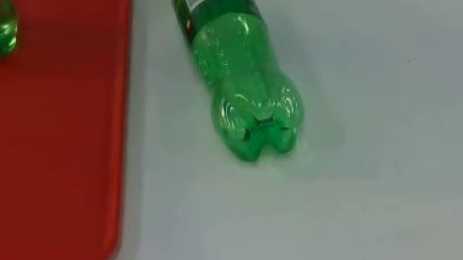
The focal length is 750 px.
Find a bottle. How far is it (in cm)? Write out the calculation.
Pixel: (256, 106)
Endpoints: (194, 61), (265, 27)
Size in pixels = sqrt((265 - 194)^2 + (61 - 27)^2) = 79 px
Physical size: about 5.6 cm
Depth = focal length * physical size / size in pixels = 750 * 5.6 / 79 = 53.2 cm
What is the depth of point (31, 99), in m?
0.565
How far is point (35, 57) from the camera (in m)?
0.597
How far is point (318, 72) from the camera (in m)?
0.576
